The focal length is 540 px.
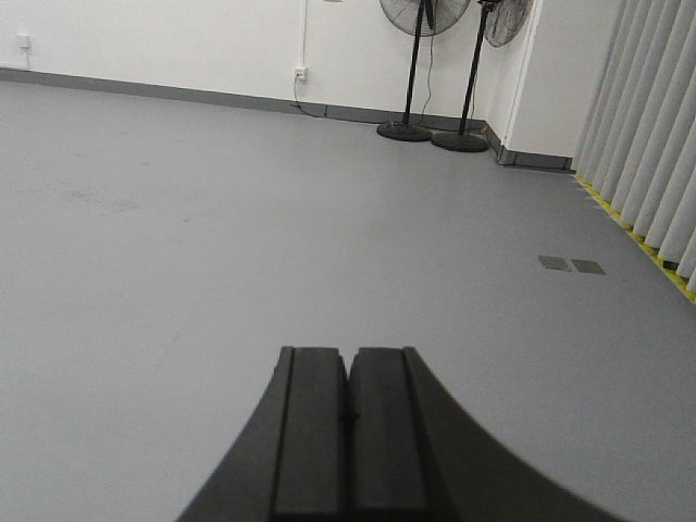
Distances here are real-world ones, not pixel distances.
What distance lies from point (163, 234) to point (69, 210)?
18.16 inches

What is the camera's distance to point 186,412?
134.0cm

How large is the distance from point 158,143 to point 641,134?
260.4cm

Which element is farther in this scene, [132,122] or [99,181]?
[132,122]

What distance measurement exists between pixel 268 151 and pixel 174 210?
101.3 cm

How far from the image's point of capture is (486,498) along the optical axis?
8.7 centimetres

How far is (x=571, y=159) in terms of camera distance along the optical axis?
3369mm

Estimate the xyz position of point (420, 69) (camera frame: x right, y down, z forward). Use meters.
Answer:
(0.539, -1.267, 3.887)

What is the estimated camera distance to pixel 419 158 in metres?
3.44

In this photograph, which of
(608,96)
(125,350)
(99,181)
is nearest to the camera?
(125,350)

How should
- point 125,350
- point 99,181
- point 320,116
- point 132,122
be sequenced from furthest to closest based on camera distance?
1. point 320,116
2. point 132,122
3. point 99,181
4. point 125,350

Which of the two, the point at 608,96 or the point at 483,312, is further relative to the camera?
the point at 608,96

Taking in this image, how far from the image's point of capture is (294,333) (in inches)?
65.54

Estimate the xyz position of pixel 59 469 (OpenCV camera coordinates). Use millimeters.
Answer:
(-614, 483, 1165)

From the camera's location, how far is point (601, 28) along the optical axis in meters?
3.02

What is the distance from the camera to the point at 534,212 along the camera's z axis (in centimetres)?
275.4

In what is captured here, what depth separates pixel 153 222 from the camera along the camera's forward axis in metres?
2.26

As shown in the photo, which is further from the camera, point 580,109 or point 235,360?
point 580,109

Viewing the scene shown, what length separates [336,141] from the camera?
11.780ft

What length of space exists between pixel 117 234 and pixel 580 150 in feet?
8.64

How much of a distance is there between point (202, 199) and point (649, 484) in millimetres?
2023

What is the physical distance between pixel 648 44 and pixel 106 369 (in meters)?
2.72

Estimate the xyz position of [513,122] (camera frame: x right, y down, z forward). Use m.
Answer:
(1.032, -0.751, 3.311)
